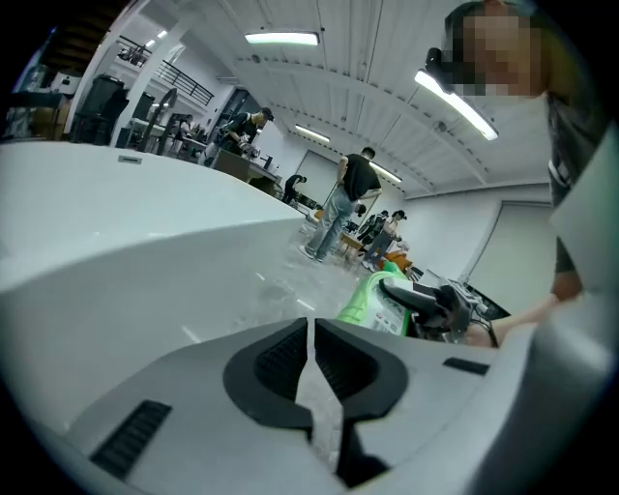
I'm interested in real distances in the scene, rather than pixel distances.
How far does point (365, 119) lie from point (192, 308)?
4048mm

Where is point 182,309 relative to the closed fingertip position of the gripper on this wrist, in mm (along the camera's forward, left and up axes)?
(99, 242, -64)

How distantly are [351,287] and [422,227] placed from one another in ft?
10.29

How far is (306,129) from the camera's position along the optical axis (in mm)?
3765

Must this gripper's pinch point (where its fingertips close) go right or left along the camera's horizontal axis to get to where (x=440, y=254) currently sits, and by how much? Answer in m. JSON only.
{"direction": "right", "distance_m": 2.707}

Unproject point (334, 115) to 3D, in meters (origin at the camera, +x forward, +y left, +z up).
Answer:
(2.942, -0.650, 3.345)

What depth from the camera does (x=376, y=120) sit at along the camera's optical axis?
7.732ft

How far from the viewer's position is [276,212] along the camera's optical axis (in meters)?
0.56

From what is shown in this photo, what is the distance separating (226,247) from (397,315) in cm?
31.1

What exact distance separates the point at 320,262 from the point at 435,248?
105.02 inches

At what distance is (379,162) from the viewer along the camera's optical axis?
12.111ft

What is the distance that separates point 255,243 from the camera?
0.40 m

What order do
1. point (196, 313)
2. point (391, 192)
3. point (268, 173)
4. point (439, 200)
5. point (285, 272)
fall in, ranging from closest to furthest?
point (196, 313)
point (285, 272)
point (268, 173)
point (439, 200)
point (391, 192)

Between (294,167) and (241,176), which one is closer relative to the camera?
(241,176)

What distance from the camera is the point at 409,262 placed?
3.08 metres

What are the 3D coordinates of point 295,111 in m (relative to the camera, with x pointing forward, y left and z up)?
(3.458, 0.393, 4.082)

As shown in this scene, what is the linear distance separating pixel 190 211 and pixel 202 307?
219 mm

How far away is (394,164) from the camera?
344.0cm

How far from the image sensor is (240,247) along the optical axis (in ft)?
1.07

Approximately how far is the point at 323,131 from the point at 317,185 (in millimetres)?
1760

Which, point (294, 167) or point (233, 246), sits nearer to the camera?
point (233, 246)

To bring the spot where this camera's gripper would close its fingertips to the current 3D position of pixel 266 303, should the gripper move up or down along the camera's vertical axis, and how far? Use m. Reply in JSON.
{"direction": "down", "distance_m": 0.314}

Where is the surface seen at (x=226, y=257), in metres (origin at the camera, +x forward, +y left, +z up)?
(0.287, 0.174, -0.023)

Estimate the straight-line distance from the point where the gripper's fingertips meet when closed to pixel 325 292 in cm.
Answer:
136.2

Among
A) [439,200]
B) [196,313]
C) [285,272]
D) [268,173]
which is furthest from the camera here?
[439,200]

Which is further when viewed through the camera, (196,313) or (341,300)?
(341,300)

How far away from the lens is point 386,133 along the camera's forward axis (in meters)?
2.62
